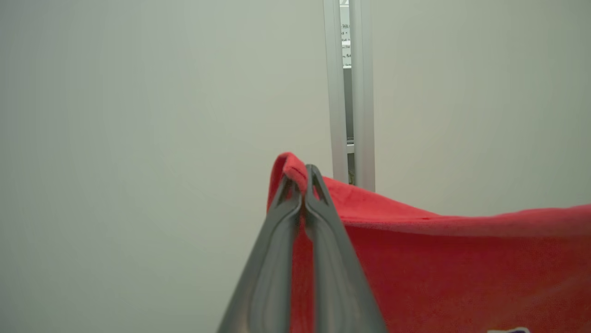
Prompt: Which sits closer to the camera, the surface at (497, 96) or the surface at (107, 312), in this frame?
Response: surface at (107, 312)

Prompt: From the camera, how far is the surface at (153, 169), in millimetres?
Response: 389

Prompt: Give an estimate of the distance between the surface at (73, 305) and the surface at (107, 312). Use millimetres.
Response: 65

